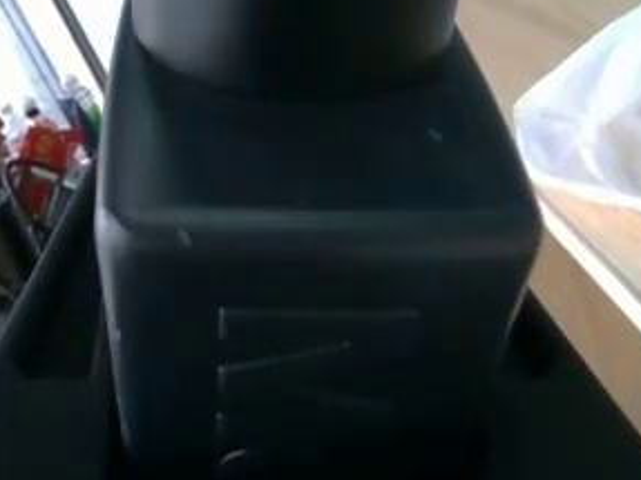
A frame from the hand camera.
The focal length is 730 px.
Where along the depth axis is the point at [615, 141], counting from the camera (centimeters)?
Approx. 46.7 centimeters.
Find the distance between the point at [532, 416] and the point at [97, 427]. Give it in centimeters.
Approx. 4.5 centimeters.
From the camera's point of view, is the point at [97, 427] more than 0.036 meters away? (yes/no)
Yes.
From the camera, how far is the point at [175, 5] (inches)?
Approx. 2.5 inches.
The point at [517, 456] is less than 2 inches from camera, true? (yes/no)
No.
